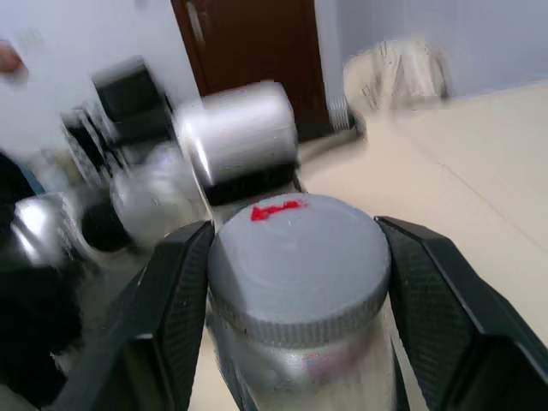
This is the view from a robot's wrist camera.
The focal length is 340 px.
front-most of the spot at pixel 425,155, the lid located at 295,258 ... The lid located at 295,258.
distance camera to the spot at pixel 292,237 ... 0.091 m.
distance the lid located at 295,258 to the spot at pixel 334,202 ... 0.026 m.
lens-to-spot at pixel 334,202 distance ... 0.102 m.
